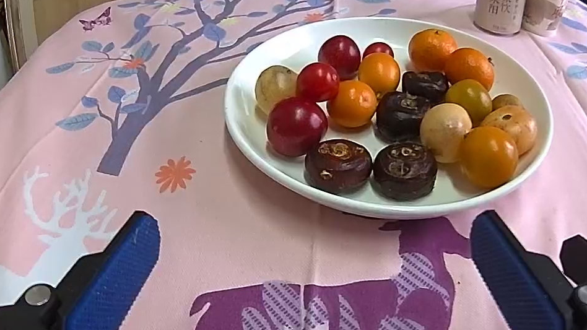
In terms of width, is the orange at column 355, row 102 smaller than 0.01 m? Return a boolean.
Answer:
False
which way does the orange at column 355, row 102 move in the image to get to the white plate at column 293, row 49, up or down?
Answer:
Up.
